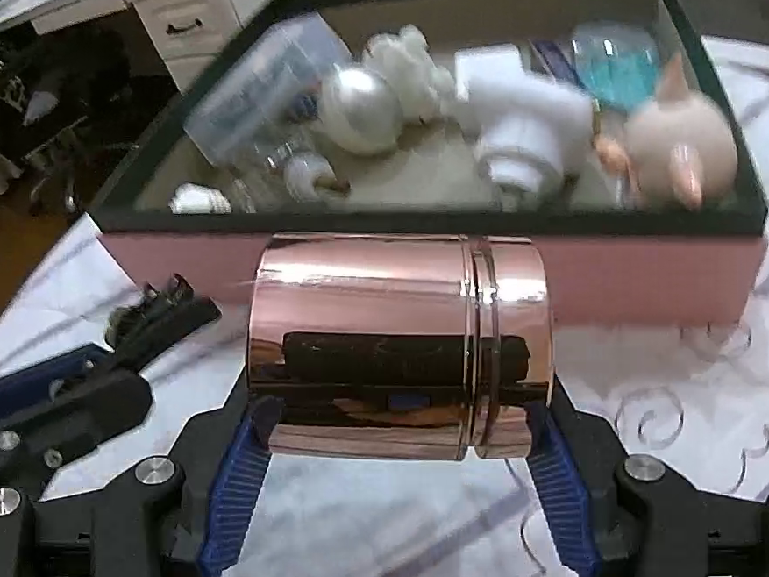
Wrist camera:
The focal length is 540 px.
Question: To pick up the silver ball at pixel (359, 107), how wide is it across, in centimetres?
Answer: Around 4.3 centimetres, I'd say.

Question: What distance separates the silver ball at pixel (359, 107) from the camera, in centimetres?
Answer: Roughly 27.0 centimetres.

